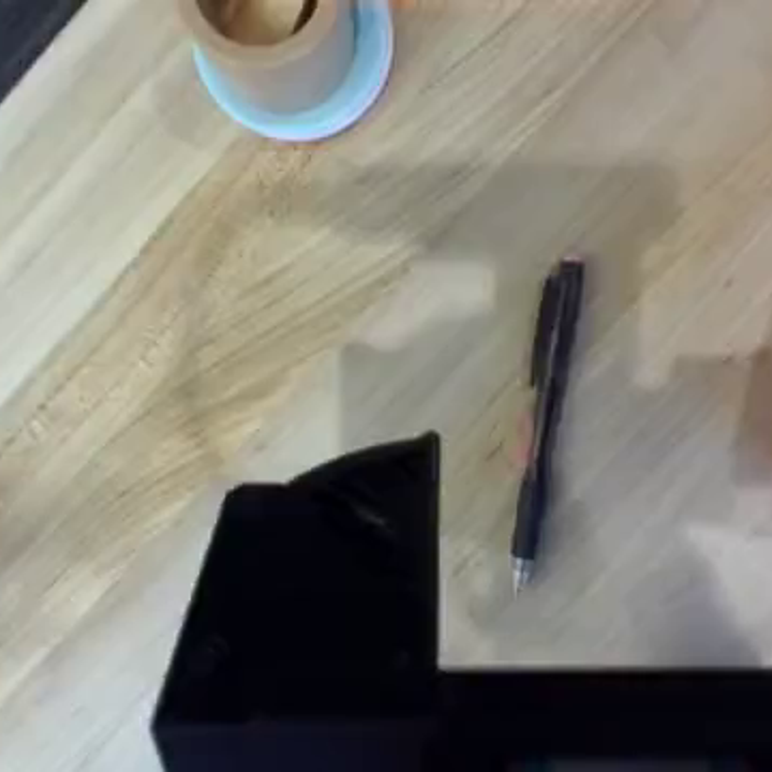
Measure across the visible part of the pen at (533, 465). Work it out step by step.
Physical size ≈ 13.8 cm
Opposite edges: (514, 579), (568, 260)
Size in the image = √((568 − 514)² + (579 − 260)²) = 324 px
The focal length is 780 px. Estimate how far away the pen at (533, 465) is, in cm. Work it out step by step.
Distance from the camera = focal length × physical size ÷ size in the image = 780 × 13.8 ÷ 324 = 33.2 cm
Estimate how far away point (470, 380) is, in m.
0.337
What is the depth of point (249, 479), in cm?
34.8
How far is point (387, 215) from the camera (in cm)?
33.3
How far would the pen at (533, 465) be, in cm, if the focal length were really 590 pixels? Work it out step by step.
Distance from the camera = focal length × physical size ÷ size in the image = 590 × 13.8 ÷ 324 = 25.1 cm
